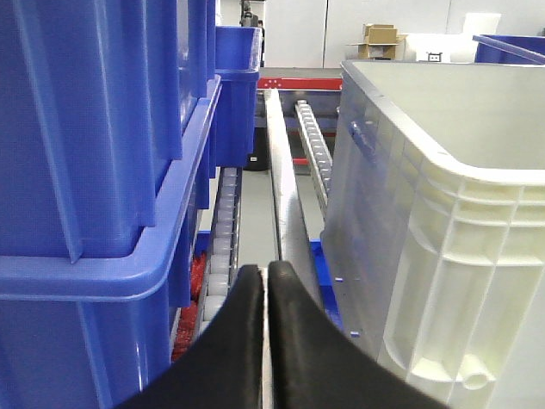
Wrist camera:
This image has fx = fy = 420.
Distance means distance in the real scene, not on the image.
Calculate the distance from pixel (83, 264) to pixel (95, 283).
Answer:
about 14 mm
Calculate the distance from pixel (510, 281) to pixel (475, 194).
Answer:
about 60 mm
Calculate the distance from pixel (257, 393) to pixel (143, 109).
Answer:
about 177 mm
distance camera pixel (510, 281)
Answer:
about 233 mm
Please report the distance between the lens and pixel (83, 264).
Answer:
about 217 mm
